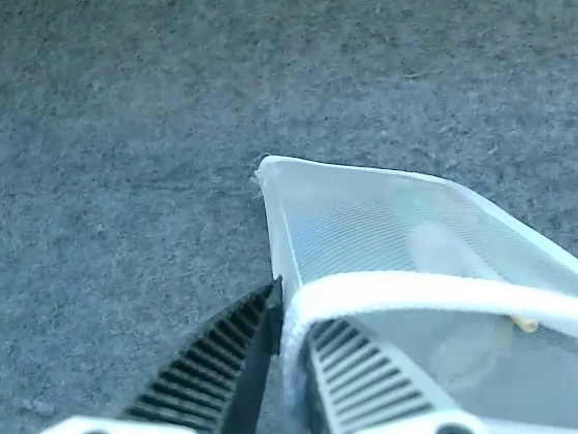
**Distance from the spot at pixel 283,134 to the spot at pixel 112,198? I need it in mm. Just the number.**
128

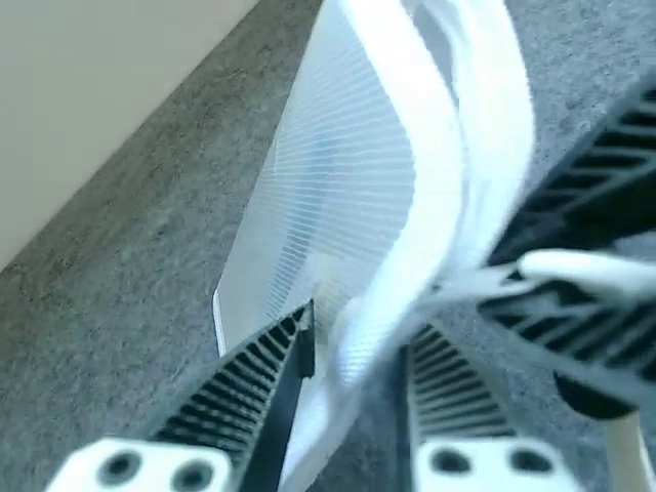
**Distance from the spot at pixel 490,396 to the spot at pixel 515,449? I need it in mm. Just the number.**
15

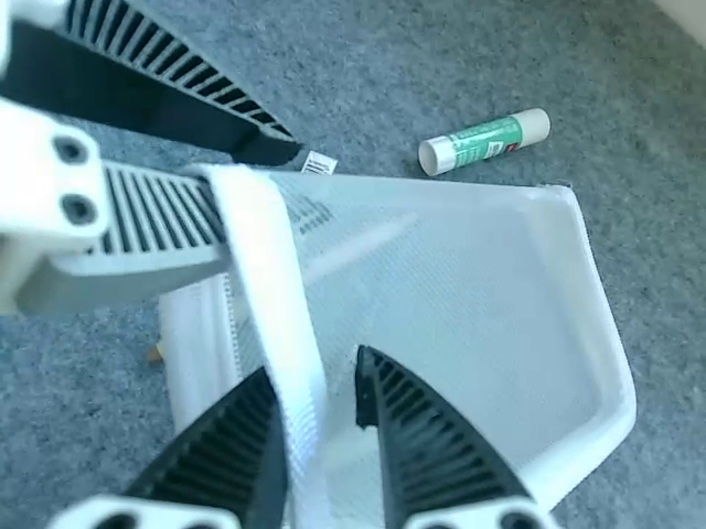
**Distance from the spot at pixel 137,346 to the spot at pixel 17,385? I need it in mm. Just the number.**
46

